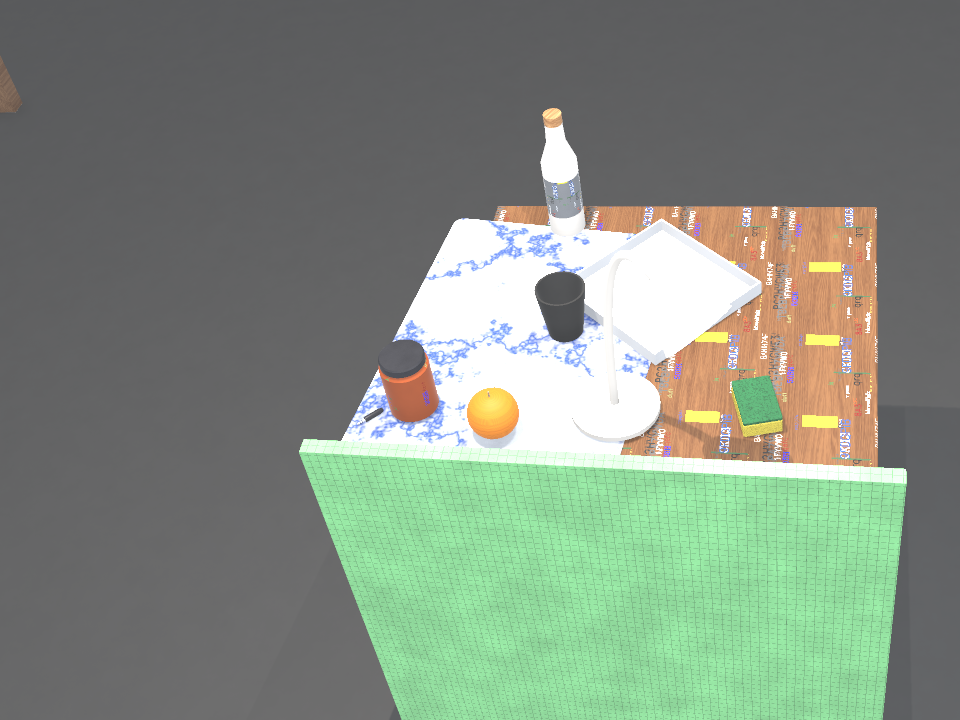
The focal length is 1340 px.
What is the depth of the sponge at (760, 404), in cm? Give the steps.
Real size ≈ 6.2 cm
Endpoints: (736, 411), (777, 400)
Size in the image = √((777 - 736)² + (411 - 400)²) = 42 px
Distance = focal length · real size / size in the image = 1340 · 6.2 / 42 = 197.8 cm
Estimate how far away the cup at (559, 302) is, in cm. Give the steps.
Real size ≈ 10.9 cm
Endpoints: (559, 271), (559, 341)
Size in the image = 341 - 271 = 70 px
Distance = focal length · real size / size in the image = 1340 · 10.9 / 70 = 208.7 cm
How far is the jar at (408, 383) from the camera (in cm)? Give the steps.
Real size ≈ 12.5 cm
Endpoints: (396, 341), (419, 420)
Size in the image = √((419 - 396)² + (420 - 341)²) = 82 px
Distance = focal length · real size / size in the image = 1340 · 12.5 / 82 = 204.3 cm
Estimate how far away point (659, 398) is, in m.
1.96
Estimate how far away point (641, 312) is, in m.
2.11
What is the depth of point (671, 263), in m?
2.18
